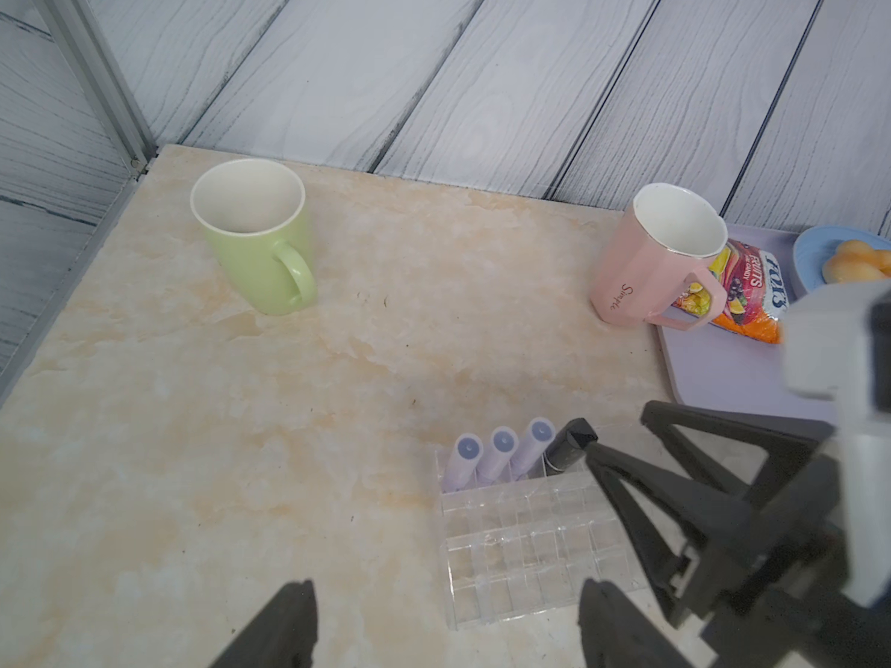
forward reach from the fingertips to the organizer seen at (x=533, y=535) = 0.154m.
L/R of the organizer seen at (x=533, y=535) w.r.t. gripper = Right.
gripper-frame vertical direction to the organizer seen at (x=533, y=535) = Down.
